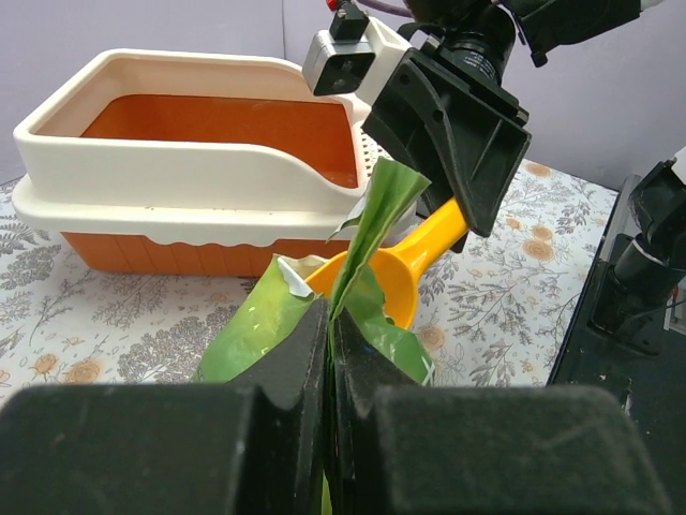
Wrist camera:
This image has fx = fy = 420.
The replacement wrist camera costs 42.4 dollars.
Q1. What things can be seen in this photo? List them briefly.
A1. Litter box, scoop, green bag, robot grippers, floral tablecloth

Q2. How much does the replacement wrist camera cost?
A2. The replacement wrist camera costs 42.4 dollars.

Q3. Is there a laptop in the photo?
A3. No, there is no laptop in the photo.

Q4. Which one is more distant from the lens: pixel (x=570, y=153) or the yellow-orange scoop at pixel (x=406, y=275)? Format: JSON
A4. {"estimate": "pixel (x=570, y=153)"}

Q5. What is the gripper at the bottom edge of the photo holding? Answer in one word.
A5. Bag

